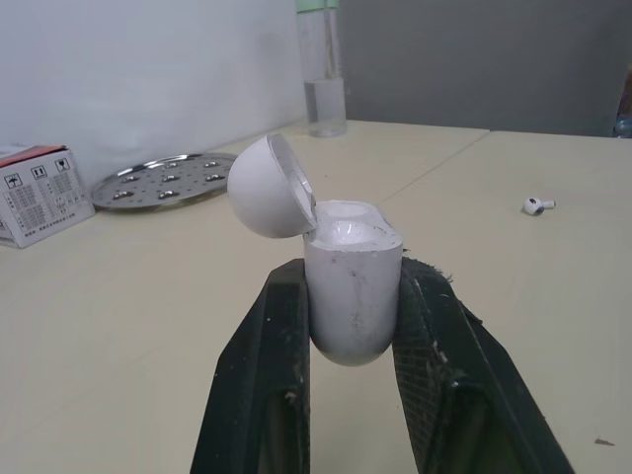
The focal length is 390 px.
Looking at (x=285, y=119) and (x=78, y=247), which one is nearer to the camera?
(x=78, y=247)

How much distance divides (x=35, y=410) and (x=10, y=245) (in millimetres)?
283

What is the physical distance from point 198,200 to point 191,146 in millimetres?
234

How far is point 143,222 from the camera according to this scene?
447 mm

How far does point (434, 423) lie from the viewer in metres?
0.063

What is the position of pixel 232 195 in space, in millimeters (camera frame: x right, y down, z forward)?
(-18, -9, 81)

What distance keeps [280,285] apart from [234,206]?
0.020 metres

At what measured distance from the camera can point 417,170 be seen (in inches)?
19.79

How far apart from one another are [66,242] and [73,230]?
0.029 m

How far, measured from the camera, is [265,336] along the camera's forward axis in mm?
66

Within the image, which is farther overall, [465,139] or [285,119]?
[285,119]

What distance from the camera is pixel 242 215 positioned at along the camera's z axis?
0.082 m

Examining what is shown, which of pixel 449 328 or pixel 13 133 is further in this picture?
pixel 13 133

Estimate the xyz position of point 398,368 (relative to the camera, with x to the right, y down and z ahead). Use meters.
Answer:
(0.017, 0.027, 0.079)

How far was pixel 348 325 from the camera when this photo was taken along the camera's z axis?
78 millimetres

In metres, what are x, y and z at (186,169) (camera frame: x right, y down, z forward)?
(-0.196, -0.102, 0.582)

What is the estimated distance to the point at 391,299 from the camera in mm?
79

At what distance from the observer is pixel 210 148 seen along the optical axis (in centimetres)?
70.8

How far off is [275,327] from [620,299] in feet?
0.904

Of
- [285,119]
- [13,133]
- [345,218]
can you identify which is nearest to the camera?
[345,218]

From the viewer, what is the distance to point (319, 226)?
0.082m

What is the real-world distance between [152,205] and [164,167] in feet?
0.534

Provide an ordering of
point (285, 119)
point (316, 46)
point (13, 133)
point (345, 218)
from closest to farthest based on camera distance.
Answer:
point (345, 218) → point (13, 133) → point (316, 46) → point (285, 119)
